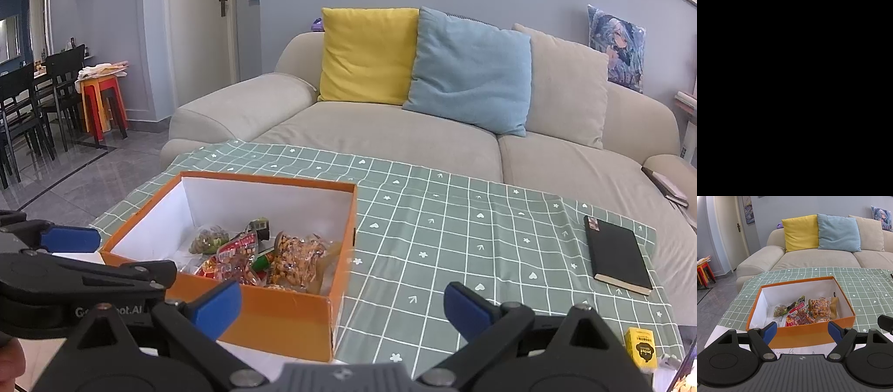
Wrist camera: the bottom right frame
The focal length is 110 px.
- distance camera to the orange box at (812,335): 0.283m
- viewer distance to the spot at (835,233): 0.936m
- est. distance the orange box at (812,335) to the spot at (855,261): 0.760m
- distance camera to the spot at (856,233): 0.888m
